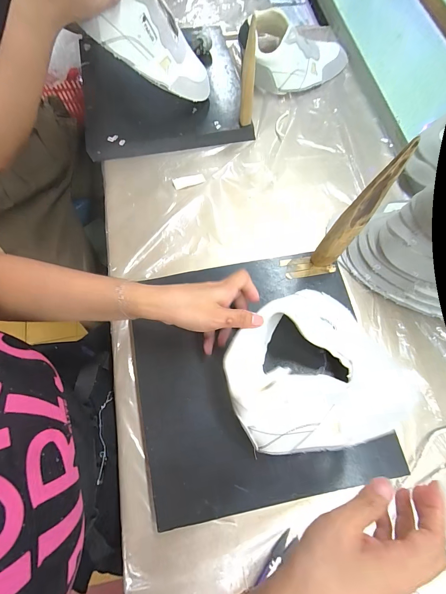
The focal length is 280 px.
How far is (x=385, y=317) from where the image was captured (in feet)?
1.368

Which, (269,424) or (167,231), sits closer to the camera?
(269,424)

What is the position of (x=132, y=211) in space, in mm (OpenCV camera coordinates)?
(-151, -142, 471)

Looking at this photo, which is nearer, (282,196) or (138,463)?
(138,463)

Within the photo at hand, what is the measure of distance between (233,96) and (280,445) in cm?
58.4

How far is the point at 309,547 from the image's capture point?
20.8 cm

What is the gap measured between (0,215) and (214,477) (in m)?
0.683

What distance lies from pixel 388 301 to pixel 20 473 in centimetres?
46.5

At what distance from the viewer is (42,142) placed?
0.617m

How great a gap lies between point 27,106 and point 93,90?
17.5 centimetres

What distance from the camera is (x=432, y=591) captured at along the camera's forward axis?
0.313m

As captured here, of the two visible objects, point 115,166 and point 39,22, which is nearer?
point 39,22

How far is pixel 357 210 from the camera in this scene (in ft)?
0.983

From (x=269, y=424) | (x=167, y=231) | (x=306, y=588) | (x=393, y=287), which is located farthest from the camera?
(x=167, y=231)

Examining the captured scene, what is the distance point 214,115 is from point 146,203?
21.5 cm

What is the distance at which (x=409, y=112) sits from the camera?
747 millimetres

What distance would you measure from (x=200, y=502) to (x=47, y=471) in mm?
184

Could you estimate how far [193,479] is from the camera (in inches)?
12.96

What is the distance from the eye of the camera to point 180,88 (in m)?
0.458

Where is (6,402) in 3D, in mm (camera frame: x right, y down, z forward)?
(-158, 77, 206)

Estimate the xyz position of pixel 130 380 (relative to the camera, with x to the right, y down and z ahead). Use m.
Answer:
(-0.126, 0.114, 0.384)

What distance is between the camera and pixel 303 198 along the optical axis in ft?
1.595

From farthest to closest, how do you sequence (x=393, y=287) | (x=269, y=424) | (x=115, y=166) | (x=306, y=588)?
1. (x=115, y=166)
2. (x=393, y=287)
3. (x=269, y=424)
4. (x=306, y=588)
